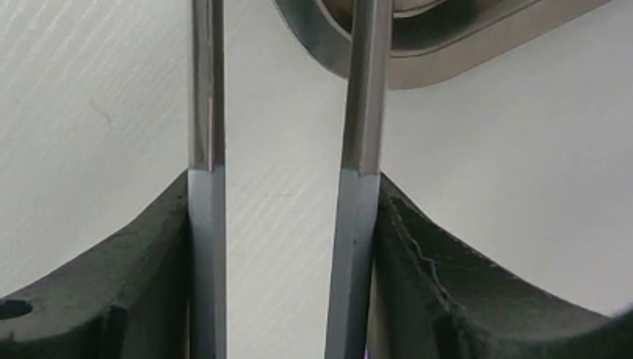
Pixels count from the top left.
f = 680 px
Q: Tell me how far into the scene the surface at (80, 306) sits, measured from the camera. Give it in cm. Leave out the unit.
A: 7.6
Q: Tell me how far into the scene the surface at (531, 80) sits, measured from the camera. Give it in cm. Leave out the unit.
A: 21.2
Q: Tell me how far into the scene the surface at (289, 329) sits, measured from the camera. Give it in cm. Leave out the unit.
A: 25.9
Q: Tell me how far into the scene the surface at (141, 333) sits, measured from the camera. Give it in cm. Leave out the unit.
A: 7.6
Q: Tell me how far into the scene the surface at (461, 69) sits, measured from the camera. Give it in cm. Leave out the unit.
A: 19.8
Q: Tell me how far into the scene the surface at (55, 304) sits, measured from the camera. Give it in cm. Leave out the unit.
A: 7.6
